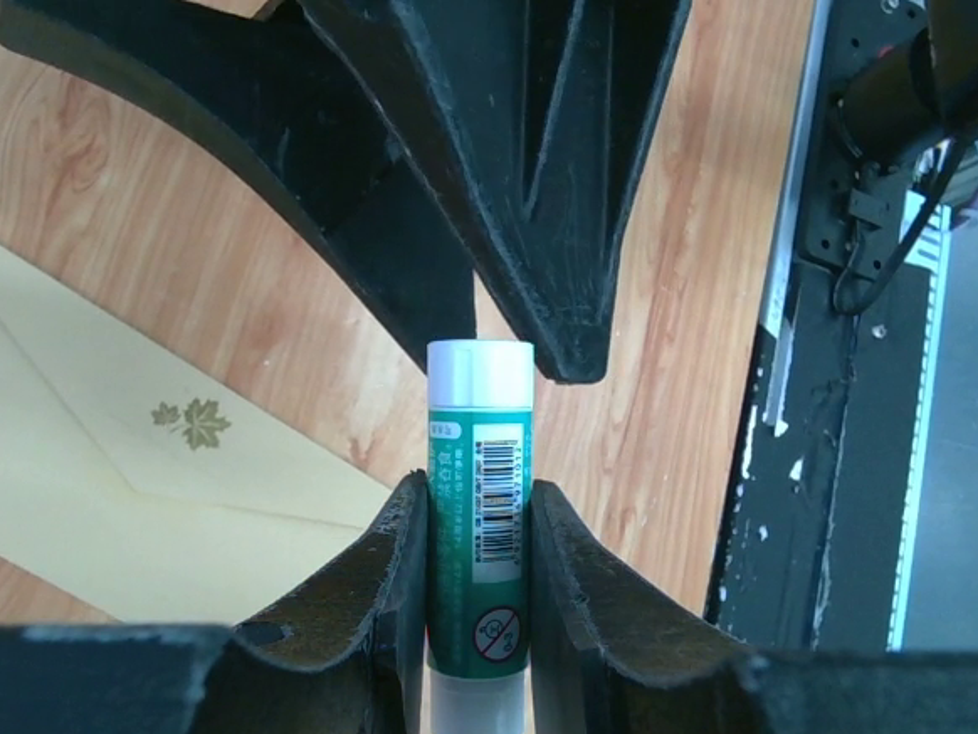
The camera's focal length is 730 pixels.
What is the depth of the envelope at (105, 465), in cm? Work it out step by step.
Real span ≈ 10.9 cm
Edge pixels: (37, 574), (174, 357)
Apparent span = √((174 - 37)² + (574 - 357)²) = 257 px
Depth = focal length · real span / apparent span = 730 · 10.9 / 257 = 31.0 cm
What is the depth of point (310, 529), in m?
0.341
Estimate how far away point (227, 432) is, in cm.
33.3
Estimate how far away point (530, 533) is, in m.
0.128
